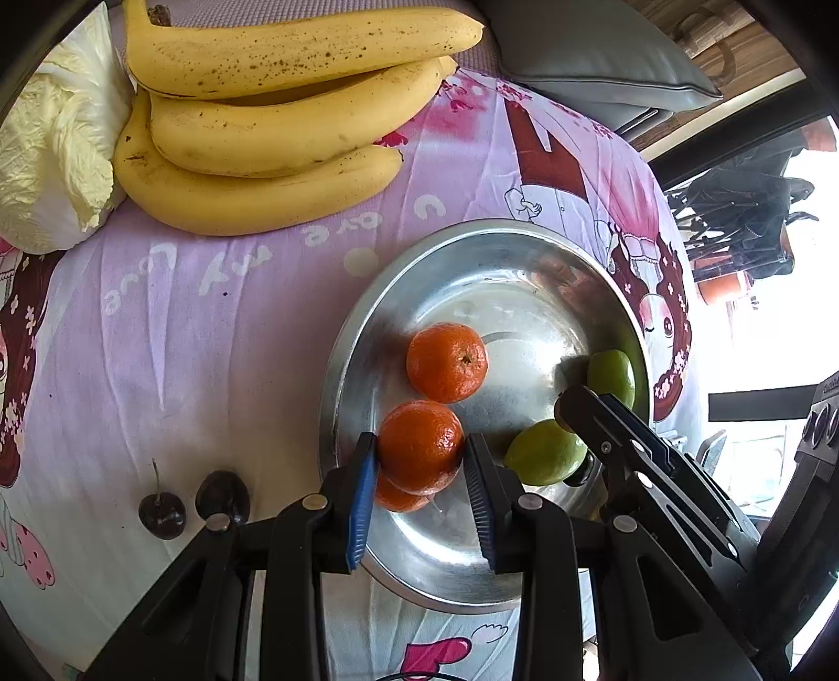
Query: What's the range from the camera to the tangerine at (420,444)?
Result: Around 11.8 centimeters.
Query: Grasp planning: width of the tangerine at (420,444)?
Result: Around 3.2 centimeters.
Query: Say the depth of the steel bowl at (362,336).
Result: Around 18.9 centimeters.
